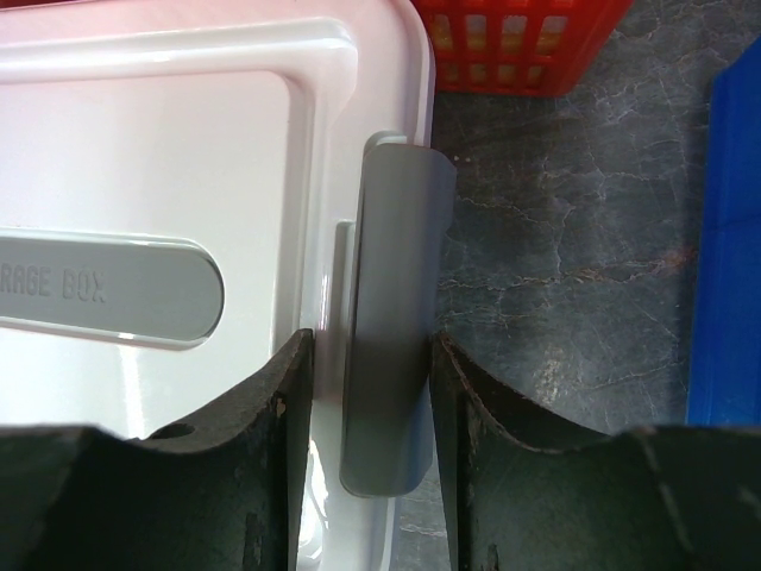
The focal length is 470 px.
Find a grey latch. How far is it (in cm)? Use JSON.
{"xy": [408, 181], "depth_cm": 13.4}
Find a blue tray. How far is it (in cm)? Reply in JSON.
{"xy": [725, 371], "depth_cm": 20.7}
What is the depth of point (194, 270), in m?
0.155
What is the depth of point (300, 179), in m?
0.146
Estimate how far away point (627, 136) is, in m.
0.258
